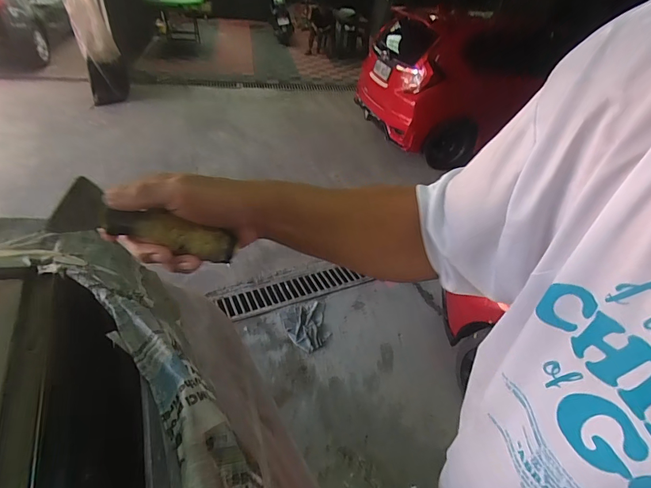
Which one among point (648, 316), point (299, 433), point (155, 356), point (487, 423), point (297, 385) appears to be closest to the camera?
point (648, 316)

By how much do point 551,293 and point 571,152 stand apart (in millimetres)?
89

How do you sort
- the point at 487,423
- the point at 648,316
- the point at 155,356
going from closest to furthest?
the point at 648,316
the point at 487,423
the point at 155,356

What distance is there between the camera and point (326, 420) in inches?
74.69

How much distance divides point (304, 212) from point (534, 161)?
0.192 m

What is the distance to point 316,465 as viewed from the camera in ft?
5.524

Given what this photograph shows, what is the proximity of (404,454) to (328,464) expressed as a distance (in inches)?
14.90

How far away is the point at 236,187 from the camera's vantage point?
328 mm

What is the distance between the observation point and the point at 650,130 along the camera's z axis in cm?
18.6

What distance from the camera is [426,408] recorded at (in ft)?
6.466

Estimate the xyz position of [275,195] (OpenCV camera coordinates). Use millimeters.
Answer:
(-46, -45, 343)

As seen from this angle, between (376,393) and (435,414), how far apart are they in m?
0.319

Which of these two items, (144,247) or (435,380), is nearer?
(144,247)

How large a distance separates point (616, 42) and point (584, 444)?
231 mm

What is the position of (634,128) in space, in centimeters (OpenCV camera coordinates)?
(16.0, -6.0, 19.2)

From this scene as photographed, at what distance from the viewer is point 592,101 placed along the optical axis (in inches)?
8.51

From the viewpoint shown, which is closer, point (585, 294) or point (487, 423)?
point (585, 294)

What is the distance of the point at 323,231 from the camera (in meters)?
0.358

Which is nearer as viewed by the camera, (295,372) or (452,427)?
(452,427)

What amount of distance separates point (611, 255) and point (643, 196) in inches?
1.35

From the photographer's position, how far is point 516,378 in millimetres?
271

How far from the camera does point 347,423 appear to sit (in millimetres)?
1908

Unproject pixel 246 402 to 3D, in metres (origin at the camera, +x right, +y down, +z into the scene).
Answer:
(-0.155, 0.312, 0.729)
